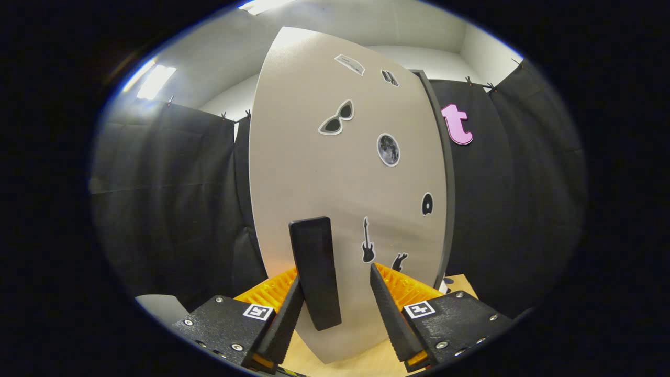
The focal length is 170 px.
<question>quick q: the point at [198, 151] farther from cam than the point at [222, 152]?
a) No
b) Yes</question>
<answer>a) No</answer>
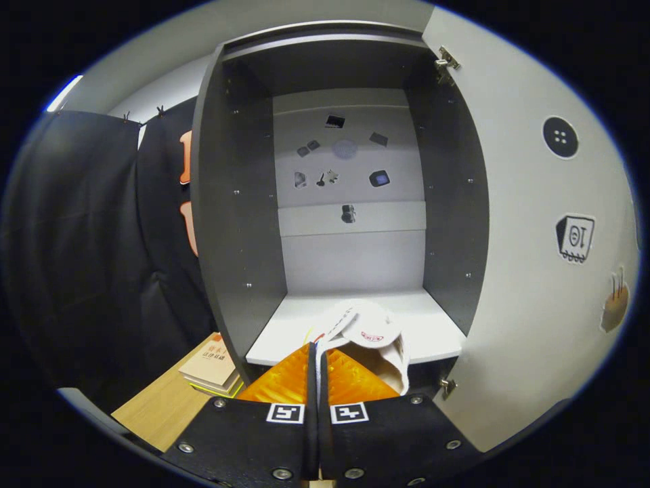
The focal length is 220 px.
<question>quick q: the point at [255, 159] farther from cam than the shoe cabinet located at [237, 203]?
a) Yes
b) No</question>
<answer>a) Yes</answer>
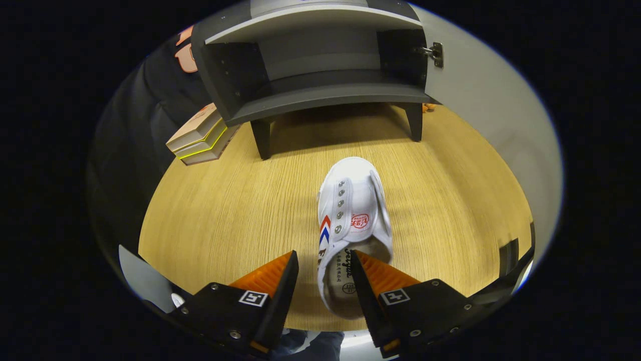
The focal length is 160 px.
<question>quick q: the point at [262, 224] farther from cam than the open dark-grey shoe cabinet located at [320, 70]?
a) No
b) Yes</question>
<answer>a) No</answer>
